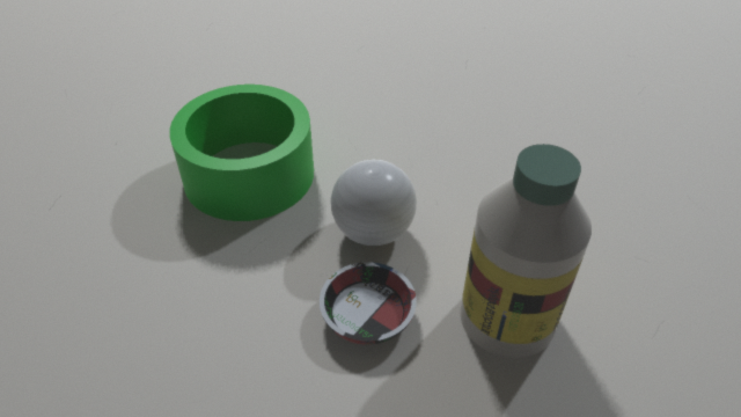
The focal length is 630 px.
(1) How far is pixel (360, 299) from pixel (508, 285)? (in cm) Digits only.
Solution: 10.4
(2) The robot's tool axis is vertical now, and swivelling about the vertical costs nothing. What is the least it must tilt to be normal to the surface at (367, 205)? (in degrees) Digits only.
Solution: 50
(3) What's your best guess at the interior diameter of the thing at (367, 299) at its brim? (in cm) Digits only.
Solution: 5.2
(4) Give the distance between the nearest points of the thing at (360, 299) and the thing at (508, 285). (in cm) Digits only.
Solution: 2.8
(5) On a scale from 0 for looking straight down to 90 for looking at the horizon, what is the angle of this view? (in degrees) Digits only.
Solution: 45
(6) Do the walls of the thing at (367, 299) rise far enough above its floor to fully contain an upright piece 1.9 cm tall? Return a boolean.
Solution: false
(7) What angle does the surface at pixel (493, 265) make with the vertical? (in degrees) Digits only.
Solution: 1
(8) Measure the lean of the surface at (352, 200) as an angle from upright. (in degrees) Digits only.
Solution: 40
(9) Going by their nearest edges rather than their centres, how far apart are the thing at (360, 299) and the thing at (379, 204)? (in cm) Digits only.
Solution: 1.3
